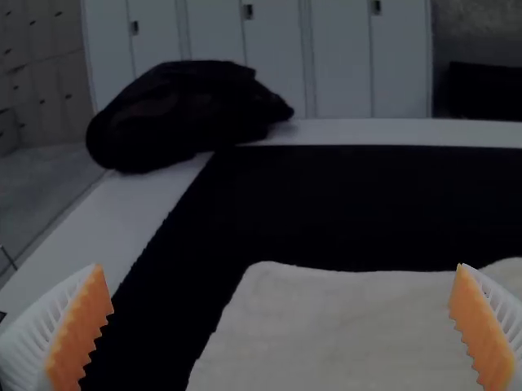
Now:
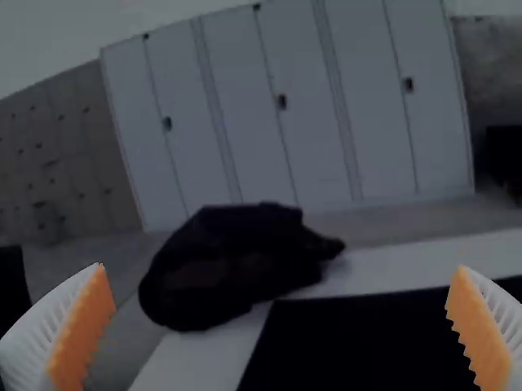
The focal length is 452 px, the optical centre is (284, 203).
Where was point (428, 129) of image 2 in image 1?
[390, 54]
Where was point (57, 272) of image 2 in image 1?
[12, 175]
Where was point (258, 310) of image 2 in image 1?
[200, 157]
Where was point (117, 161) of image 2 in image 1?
[80, 67]
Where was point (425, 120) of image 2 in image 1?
[387, 45]
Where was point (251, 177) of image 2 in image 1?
hidden
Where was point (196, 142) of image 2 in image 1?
[158, 49]
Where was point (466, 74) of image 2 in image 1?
[435, 10]
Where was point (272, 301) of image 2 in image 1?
[216, 149]
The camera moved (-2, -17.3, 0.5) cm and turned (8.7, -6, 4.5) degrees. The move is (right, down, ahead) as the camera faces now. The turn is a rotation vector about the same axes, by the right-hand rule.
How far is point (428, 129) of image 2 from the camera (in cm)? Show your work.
In image 1: (390, 54)
Lens distortion: too large to triangulate
Depth ≈ 326.0 cm
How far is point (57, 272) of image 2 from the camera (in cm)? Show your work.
In image 1: (12, 175)
Lens distortion: too large to triangulate
Depth ≈ 348.8 cm
